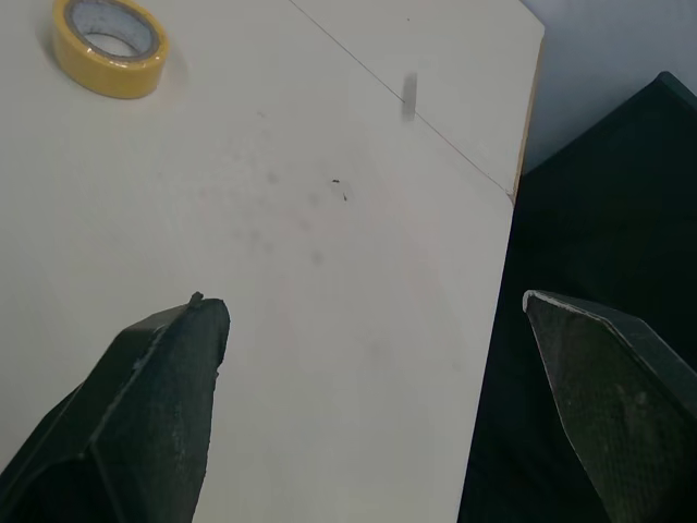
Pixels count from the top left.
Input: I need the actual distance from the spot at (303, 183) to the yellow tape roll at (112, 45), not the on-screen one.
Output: 112 mm
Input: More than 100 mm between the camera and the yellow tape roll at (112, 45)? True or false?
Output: true
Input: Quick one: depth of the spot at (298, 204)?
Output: 238 mm
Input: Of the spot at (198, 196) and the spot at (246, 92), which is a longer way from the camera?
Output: the spot at (246, 92)
